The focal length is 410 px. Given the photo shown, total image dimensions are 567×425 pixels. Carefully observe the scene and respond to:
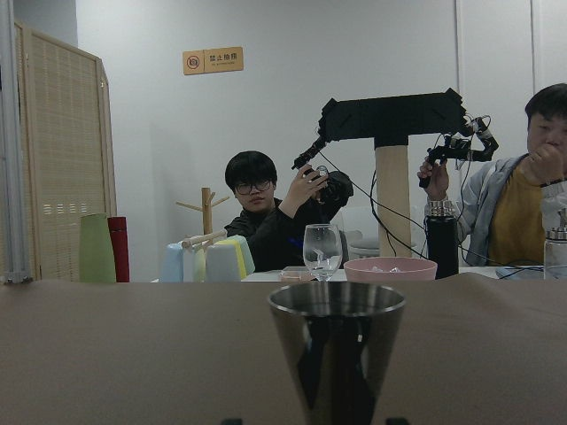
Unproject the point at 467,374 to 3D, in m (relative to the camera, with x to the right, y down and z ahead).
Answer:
(0.149, 0.131, 0.335)

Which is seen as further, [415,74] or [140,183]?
[140,183]

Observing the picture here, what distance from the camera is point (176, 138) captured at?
2.712 m

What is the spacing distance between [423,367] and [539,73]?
2.613m

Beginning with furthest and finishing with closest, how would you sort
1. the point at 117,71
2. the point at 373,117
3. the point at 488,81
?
the point at 117,71
the point at 488,81
the point at 373,117

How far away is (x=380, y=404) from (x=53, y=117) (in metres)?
1.773

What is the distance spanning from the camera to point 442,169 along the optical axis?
1369 millimetres

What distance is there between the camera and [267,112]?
2627 millimetres

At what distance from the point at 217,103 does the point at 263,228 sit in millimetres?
1506

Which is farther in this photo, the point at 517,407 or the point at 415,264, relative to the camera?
the point at 415,264

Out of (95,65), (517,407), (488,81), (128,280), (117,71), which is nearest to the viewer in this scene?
(517,407)

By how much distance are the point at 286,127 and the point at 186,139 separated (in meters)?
0.664

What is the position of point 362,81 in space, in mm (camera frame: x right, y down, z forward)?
(486, -821, 2542)

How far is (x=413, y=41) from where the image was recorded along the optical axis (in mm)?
2485

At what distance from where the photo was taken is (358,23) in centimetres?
252.8

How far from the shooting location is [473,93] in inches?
96.12

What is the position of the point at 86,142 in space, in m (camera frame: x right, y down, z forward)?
(-0.877, -0.319, 1.829)

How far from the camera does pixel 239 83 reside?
8.663 ft

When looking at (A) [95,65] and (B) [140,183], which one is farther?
(B) [140,183]

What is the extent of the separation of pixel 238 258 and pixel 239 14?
2.227m

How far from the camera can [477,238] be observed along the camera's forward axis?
1550 mm

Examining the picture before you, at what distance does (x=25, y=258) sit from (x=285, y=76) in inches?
82.89

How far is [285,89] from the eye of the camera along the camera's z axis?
8.549 feet
